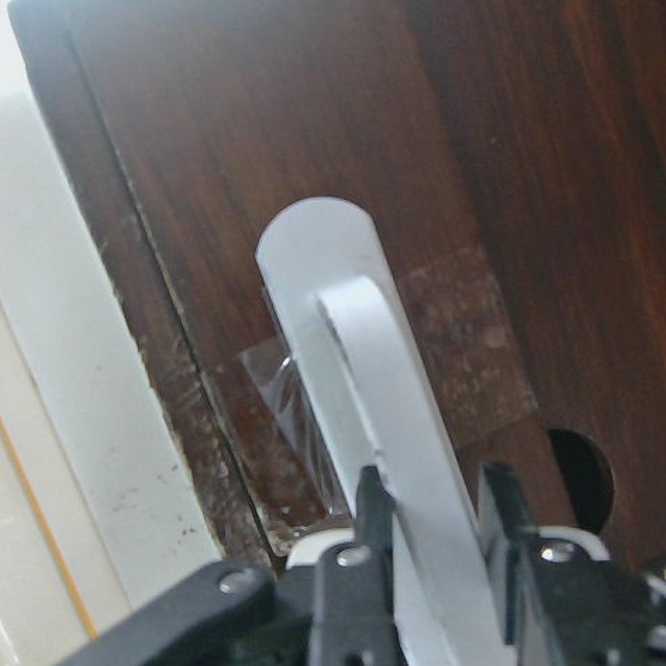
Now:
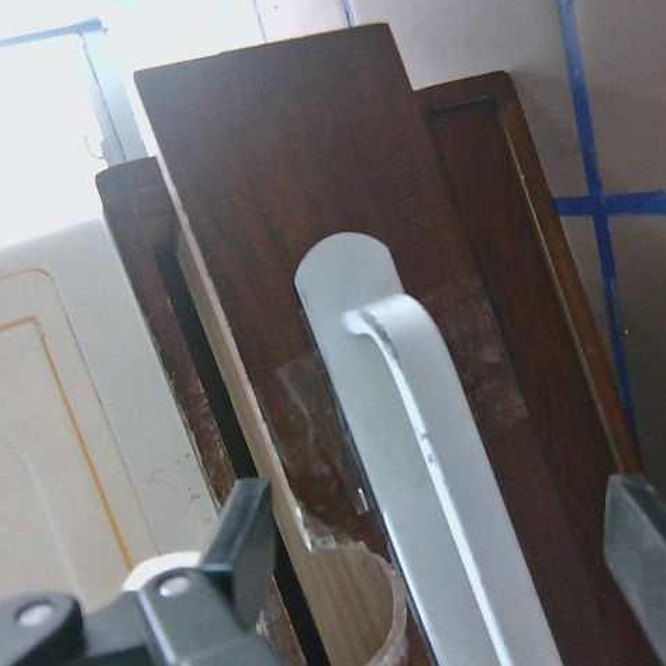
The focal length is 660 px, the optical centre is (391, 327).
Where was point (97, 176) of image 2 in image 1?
[12, 5]
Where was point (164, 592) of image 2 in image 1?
on the gripper
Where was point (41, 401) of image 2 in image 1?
out of view
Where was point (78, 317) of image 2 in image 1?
out of view
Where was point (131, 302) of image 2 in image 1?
[77, 220]
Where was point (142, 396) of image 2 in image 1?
[100, 374]
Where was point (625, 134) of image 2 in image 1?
out of view
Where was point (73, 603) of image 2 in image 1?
on the gripper
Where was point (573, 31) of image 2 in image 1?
out of view
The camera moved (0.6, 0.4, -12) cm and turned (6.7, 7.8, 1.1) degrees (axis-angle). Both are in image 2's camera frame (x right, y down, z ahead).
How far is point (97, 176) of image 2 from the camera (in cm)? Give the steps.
In image 1: (12, 5)
Lens distortion: small
Corrected for the turn = (12, 5) rotated by (-6.7, -7.8, -1.1) degrees = (-101, 80)
Parallax in x = -101 - 97 = -198 px
Pixels from centre = -101 - 391 = -492 px
Depth = (focal length * move right - pixels from centre * move ahead) / parallax = (660 * 0.6 - (-492) * (-12)) / (-198) = (396 - 5904) / (-198) = -5508 / (-198) = 27.8 cm
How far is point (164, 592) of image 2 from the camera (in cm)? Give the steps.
In image 1: it moves with the camera, so can't triangulate
Depth by eye ~ 9.8 cm
